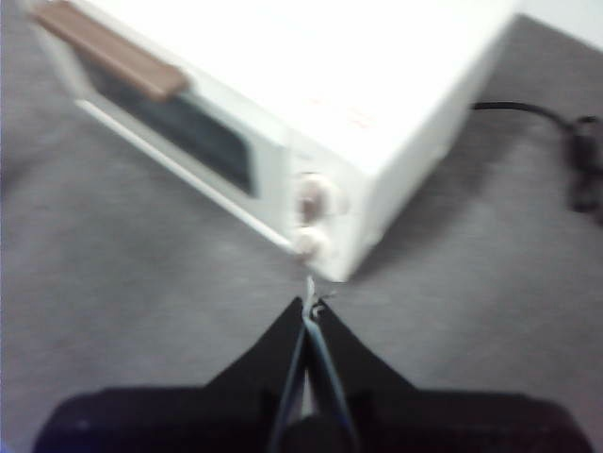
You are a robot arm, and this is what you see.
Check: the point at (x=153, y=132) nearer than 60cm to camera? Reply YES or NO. YES
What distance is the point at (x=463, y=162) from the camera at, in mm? 494mm
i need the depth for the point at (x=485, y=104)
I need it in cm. 46.5cm
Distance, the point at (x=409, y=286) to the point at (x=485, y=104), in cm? 21.8cm
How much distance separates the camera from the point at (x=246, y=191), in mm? 370mm
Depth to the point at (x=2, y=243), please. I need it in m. 0.424m
